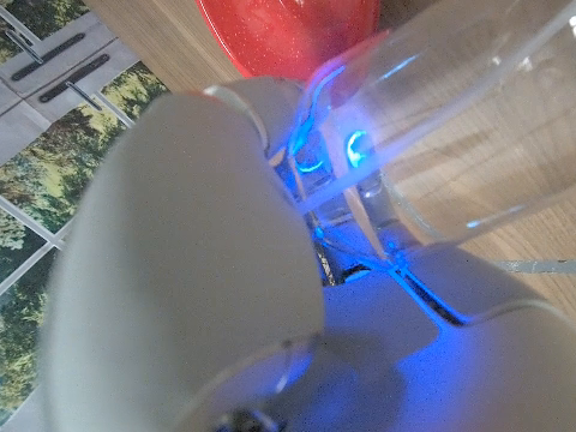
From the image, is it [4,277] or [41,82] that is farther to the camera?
[41,82]

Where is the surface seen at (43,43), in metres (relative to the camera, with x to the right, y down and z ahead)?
(-0.386, -0.251, 0.462)

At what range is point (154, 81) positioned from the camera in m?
0.508

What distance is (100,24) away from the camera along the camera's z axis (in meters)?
0.494

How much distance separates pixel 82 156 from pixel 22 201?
0.095m

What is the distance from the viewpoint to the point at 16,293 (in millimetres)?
394

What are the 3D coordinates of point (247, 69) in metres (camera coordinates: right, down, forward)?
(-0.035, -0.122, 0.248)

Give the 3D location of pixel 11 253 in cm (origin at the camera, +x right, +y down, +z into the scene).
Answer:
(-38.3, 4.9, 40.1)

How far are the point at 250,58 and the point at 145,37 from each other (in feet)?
0.966

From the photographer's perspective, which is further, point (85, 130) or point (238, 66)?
point (85, 130)

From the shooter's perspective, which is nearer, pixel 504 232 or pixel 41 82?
pixel 504 232

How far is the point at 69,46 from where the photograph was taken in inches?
18.60

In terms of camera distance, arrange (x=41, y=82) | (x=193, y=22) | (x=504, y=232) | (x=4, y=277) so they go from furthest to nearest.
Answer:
(x=41, y=82), (x=4, y=277), (x=193, y=22), (x=504, y=232)

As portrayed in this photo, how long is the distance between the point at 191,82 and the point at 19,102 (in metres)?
0.251

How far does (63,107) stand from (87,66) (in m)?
0.077

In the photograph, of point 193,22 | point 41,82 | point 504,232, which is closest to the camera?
point 504,232

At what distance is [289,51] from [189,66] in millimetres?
242

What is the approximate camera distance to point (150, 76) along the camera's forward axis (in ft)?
1.667

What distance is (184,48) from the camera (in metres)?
0.395

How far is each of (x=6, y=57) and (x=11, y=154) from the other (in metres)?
0.141

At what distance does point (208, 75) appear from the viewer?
402 millimetres

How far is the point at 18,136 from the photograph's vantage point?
0.430 meters

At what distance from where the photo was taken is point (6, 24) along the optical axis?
17.74 inches
